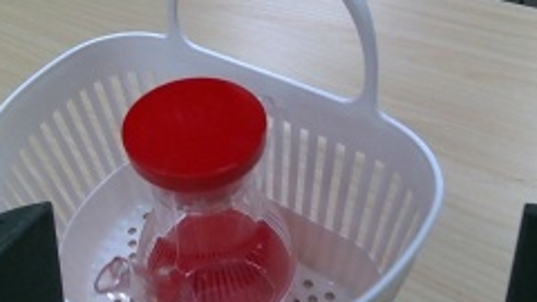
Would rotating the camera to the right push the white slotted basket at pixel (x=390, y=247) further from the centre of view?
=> no
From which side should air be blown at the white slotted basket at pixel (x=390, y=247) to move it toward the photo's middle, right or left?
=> right
